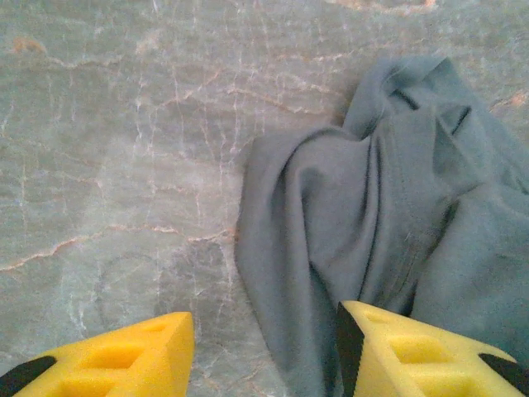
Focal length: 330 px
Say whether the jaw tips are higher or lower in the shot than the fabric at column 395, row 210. lower
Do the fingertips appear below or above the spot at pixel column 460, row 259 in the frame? below
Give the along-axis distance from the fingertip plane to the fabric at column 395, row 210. 11 centimeters
